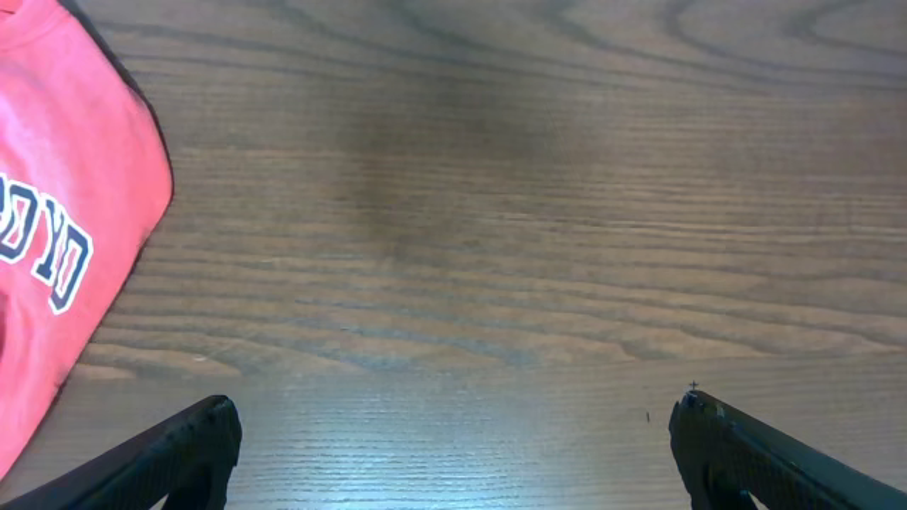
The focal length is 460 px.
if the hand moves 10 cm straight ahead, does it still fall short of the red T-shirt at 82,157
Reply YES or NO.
YES
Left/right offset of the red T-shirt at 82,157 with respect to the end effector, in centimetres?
Left 21.9 cm
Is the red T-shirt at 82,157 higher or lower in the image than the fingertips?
Higher
